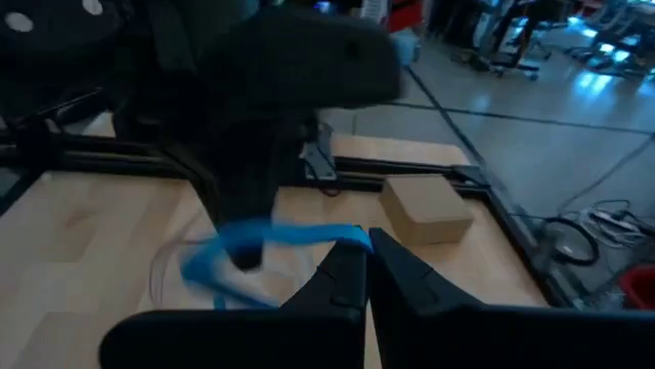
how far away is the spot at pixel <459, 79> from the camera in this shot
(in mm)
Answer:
~3749 mm.
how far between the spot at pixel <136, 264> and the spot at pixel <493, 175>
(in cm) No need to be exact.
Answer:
~228 cm.
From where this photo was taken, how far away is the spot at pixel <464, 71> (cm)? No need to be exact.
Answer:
~403 cm.
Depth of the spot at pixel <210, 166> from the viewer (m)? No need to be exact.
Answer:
~0.15 m.
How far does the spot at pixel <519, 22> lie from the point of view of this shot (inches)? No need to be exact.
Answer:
~160 in.
